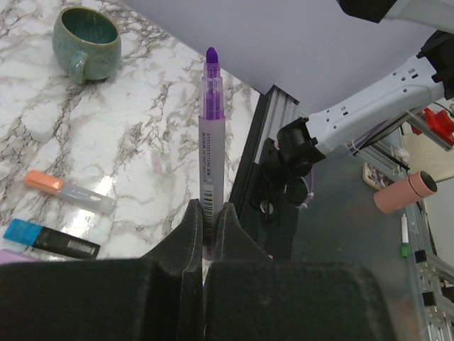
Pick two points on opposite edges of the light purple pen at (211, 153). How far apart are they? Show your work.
Physical size ≈ 1.0 cm
Edges: (199, 153), (224, 153)
Size in pixels = 224 − 199 = 25 px
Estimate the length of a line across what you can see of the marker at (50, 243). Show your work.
Physical size ≈ 2.6 cm
Edges: (48, 251), (55, 230)
Size in pixels = √((55 − 48)² + (251 − 230)²) = 22 px
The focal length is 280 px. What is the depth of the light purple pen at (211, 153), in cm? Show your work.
Distance from the camera = focal length × physical size ÷ size in pixels = 280 × 1.0 ÷ 25 = 11.2 cm
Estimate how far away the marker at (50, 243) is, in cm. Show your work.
Distance from the camera = focal length × physical size ÷ size in pixels = 280 × 2.6 ÷ 22 = 33.1 cm
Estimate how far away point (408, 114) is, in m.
0.70
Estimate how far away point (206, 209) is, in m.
0.12
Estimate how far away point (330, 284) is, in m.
0.03
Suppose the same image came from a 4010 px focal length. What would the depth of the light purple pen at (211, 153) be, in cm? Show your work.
Distance from the camera = focal length × physical size ÷ size in pixels = 4010 × 1.0 ÷ 25 = 160.4 cm
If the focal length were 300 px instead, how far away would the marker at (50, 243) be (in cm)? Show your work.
Distance from the camera = focal length × physical size ÷ size in pixels = 300 × 2.6 ÷ 22 = 35.5 cm
